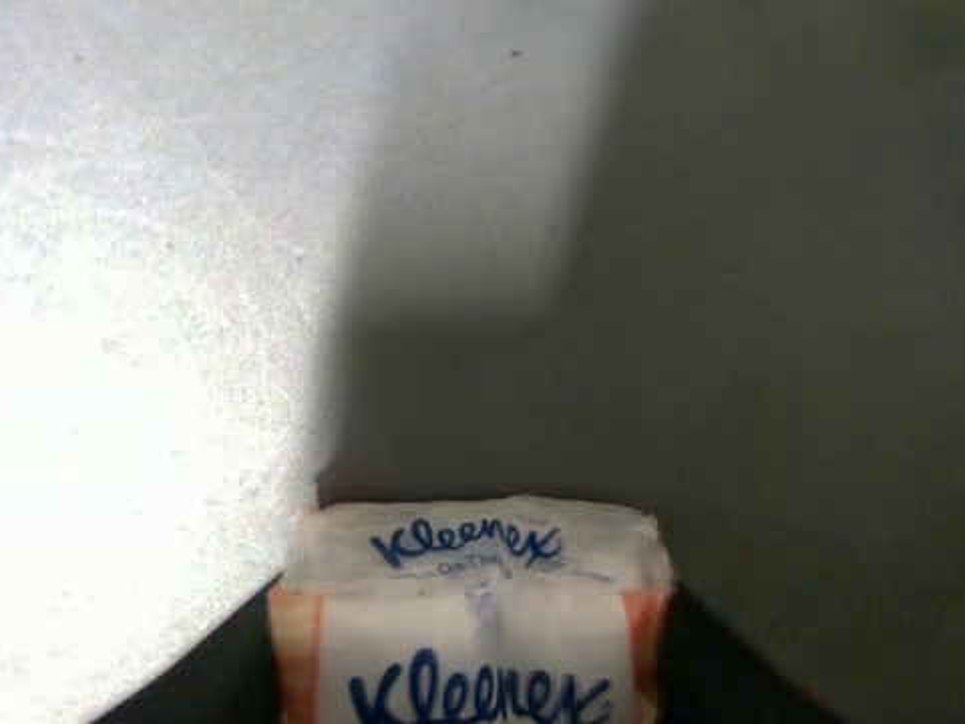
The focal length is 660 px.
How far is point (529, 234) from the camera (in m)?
0.087
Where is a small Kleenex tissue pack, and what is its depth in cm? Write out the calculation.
Location: (467, 612)
Endpoints: (270, 610), (664, 610)
Span in pixels = 664 − 270 = 394 px
Actual span ≈ 4.5 cm
Depth = focal length × actual span ÷ span in pixels = 660 × 4.5 ÷ 394 = 7.5 cm
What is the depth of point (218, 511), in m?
0.091
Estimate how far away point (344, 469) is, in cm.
9.1
